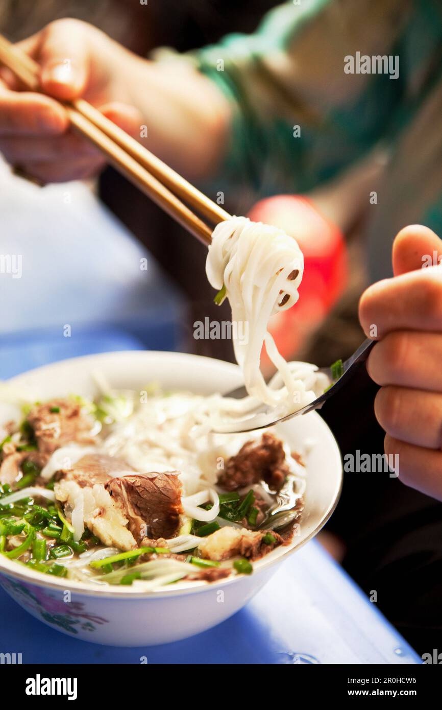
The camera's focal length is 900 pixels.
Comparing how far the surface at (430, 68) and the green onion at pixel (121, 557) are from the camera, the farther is the surface at (430, 68).
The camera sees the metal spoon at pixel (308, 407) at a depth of 38.6 cm.
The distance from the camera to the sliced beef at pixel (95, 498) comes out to 38.6 cm.
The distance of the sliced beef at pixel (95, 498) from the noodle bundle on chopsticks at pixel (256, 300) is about 11.3 cm.
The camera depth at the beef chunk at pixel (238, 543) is 37.0 cm.
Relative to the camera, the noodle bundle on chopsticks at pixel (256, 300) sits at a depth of 40.6 cm.
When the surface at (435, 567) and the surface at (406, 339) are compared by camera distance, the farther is the surface at (435, 567).
